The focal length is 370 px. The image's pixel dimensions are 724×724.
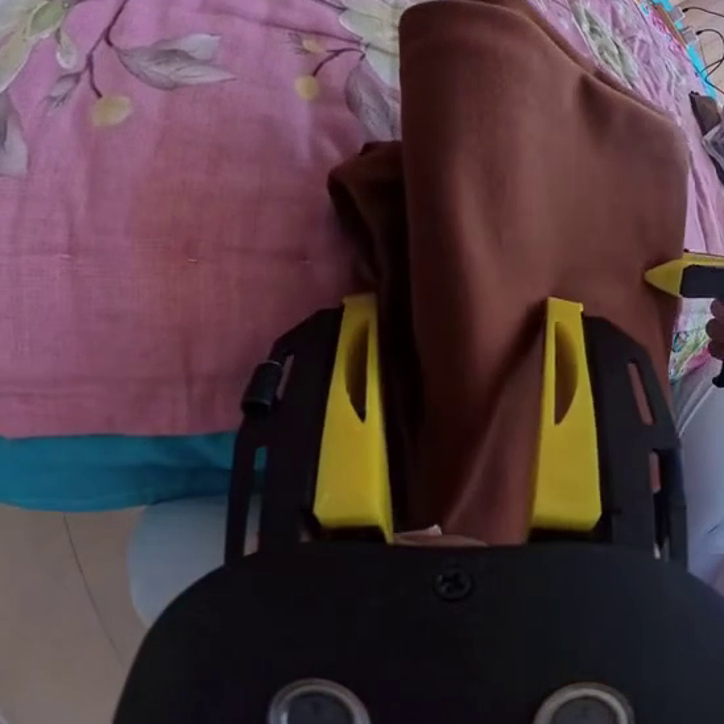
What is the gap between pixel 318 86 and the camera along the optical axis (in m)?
0.173

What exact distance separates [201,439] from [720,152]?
1058 millimetres

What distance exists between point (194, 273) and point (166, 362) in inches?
1.60

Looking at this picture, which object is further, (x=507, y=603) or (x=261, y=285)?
(x=261, y=285)

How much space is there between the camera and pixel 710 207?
15.92 inches

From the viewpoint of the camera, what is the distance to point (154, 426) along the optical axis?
0.166 meters

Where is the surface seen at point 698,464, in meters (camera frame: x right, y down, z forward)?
(0.457, 0.176, 0.375)

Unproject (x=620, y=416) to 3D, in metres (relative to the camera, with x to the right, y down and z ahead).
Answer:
(0.057, 0.015, 0.070)

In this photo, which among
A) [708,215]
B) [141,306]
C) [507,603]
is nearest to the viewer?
[507,603]

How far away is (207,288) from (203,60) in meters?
0.119

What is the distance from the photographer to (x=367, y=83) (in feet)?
0.602

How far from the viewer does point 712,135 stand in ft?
1.569

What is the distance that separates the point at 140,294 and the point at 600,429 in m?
0.176

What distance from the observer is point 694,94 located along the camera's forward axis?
49.9cm

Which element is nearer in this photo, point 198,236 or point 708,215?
point 198,236

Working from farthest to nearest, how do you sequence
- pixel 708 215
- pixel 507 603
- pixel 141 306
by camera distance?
pixel 708 215 > pixel 141 306 > pixel 507 603

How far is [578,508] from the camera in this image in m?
0.059

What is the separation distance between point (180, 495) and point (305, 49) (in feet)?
0.871

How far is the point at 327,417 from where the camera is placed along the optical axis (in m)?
0.086

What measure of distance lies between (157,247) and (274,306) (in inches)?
2.40

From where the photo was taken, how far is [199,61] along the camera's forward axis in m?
0.146

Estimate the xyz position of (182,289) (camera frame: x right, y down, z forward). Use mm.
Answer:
(-82, -29, 159)
